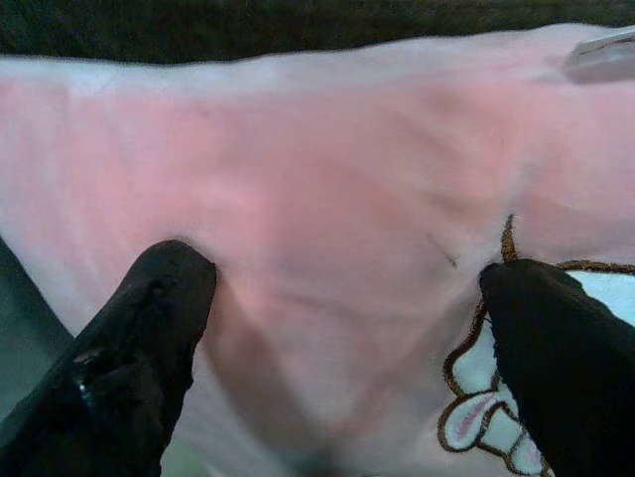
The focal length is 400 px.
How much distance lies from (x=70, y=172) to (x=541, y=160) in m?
0.112

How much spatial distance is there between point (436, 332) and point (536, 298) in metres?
0.028

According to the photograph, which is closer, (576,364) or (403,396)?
(576,364)

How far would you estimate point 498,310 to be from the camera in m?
0.095

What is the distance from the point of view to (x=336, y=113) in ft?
0.300

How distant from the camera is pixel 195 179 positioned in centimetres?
9.6

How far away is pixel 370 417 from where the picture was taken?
0.113 meters

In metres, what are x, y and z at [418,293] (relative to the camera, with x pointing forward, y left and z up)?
(0.098, -0.025, -0.014)

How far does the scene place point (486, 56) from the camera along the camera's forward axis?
0.095 metres

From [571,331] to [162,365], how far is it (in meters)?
0.071

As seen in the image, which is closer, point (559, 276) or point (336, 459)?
point (559, 276)

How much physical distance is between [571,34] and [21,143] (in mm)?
139

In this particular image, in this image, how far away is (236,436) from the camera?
4.72 inches

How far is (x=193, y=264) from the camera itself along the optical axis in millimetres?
91

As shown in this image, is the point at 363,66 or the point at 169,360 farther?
the point at 363,66

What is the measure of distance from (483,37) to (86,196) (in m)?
0.106

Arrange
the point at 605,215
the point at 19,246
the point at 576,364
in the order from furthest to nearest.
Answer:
the point at 19,246
the point at 605,215
the point at 576,364

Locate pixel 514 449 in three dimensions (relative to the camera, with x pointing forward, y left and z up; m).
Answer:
(0.117, -0.057, -0.062)

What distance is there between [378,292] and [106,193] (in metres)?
0.071

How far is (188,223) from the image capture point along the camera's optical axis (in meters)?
0.096

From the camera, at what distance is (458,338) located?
106 mm

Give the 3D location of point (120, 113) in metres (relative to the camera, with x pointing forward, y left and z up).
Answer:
(0.100, 0.049, 0.030)

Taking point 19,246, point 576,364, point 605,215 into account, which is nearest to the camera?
point 576,364
